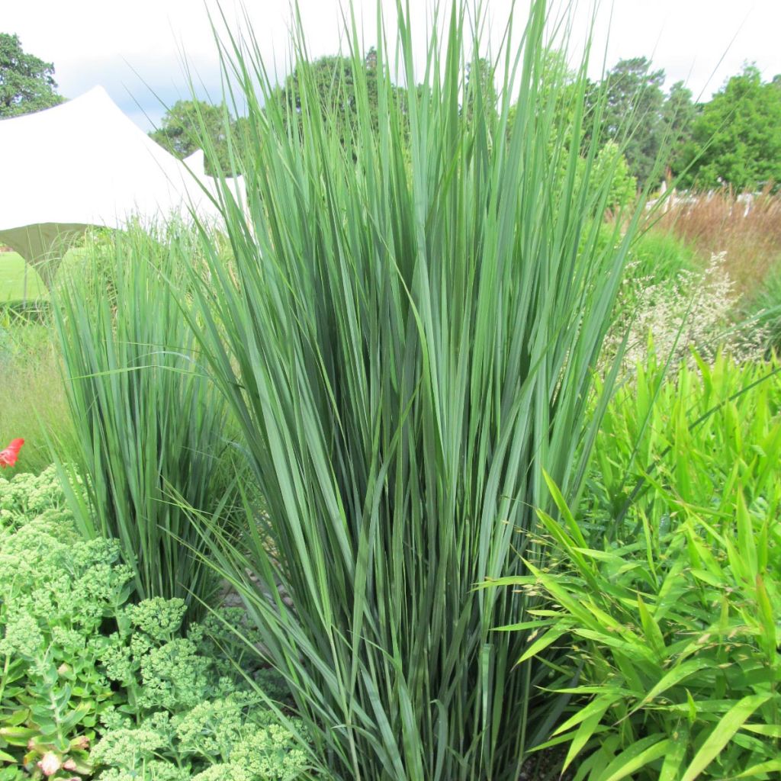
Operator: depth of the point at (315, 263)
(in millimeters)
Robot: That's 2075 mm.
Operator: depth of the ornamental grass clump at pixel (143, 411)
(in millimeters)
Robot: That's 2649 mm.
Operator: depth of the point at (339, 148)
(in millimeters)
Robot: That's 2173 mm.
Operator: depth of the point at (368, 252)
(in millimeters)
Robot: That's 2028 mm.
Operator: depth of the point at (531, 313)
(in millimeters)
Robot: That's 2050 mm.
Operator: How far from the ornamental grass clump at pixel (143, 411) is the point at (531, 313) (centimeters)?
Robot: About 123.8 cm apart.
